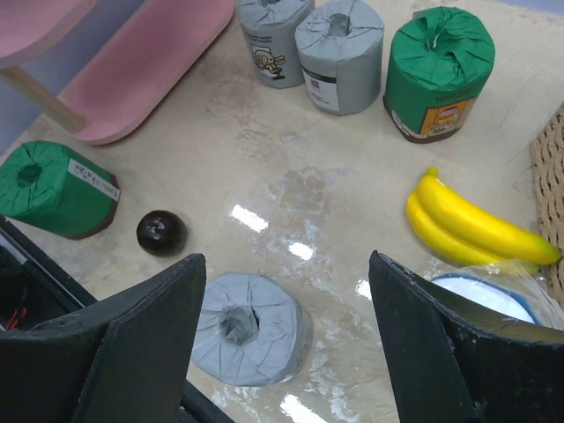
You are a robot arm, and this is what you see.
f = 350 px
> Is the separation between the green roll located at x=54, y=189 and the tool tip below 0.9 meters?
yes
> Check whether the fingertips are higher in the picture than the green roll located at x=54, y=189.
no
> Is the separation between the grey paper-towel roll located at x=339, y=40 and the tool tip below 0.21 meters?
no
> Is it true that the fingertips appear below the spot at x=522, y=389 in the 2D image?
no
